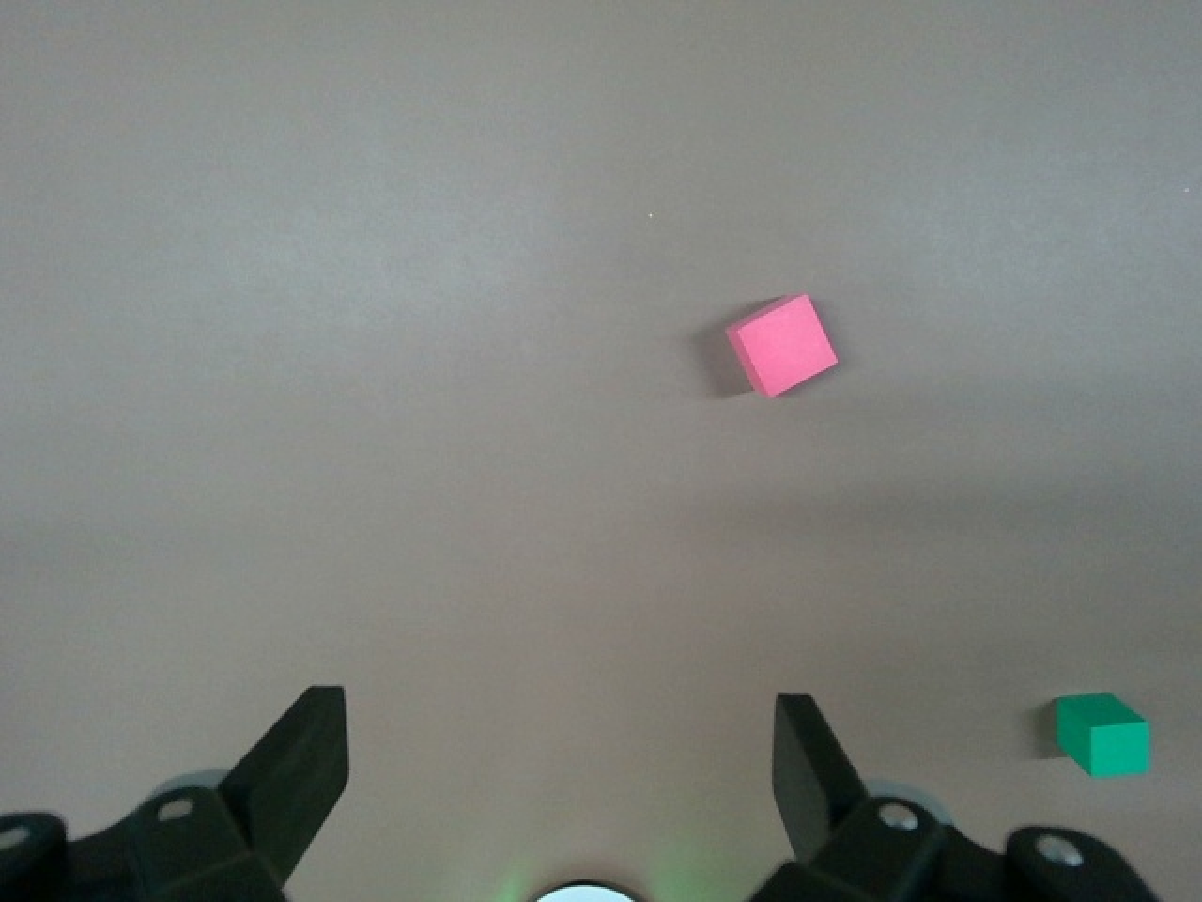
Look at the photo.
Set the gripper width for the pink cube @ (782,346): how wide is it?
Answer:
0.07m
